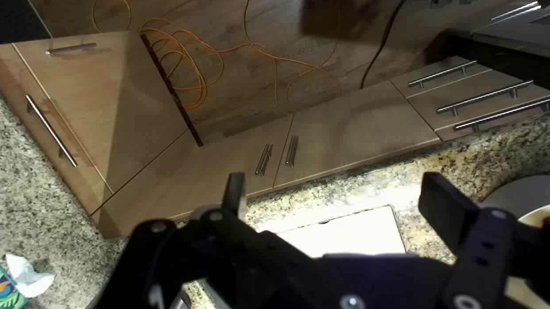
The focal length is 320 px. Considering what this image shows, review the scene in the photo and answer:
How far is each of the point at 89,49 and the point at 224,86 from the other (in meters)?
0.577

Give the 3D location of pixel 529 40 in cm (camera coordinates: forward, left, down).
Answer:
(76.5, -60.1, -27.0)

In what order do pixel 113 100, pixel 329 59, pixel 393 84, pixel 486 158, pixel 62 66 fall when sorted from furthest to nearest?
pixel 329 59 > pixel 393 84 > pixel 113 100 > pixel 62 66 > pixel 486 158

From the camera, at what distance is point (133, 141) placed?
1133mm

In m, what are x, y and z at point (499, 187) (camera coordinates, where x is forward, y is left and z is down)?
(0.618, -0.428, 0.063)

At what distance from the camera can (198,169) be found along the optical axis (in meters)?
1.210

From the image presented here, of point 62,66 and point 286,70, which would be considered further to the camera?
point 286,70

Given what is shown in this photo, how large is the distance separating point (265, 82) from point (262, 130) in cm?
23.0

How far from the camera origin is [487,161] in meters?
0.602

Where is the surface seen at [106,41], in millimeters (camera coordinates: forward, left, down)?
(1176, 611, -411)

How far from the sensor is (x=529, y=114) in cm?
59.0

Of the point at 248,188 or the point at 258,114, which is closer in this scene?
the point at 248,188

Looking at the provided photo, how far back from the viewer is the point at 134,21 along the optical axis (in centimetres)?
144.4

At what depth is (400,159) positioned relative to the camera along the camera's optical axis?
2.083 ft

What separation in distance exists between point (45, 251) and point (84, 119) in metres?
0.388

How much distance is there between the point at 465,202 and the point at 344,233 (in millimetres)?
611

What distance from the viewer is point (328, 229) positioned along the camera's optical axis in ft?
2.346

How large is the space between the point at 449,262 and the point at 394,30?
952 millimetres

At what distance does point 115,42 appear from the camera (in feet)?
4.022

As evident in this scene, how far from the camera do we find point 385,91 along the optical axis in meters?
1.184

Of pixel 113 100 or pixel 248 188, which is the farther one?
pixel 113 100

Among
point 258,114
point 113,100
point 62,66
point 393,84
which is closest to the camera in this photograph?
point 62,66

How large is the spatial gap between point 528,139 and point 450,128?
0.431ft
